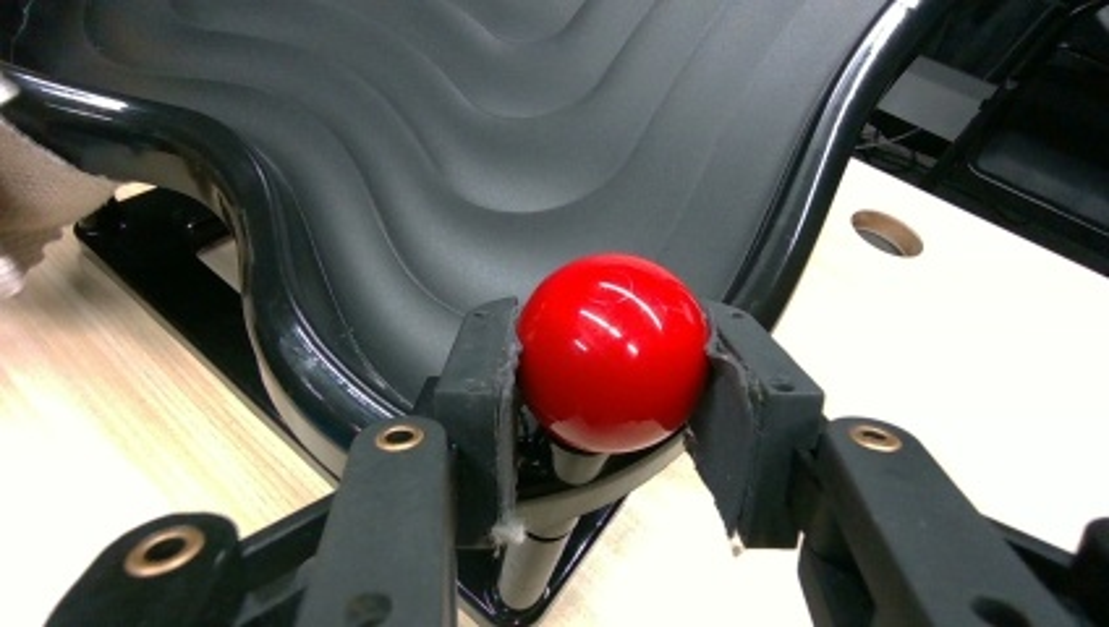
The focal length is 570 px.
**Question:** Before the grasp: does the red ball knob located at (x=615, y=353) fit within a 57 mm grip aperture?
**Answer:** Yep

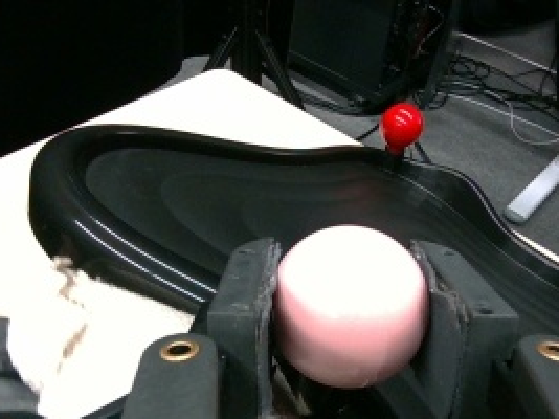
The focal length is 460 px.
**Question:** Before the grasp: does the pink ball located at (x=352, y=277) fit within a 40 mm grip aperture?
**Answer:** Yep

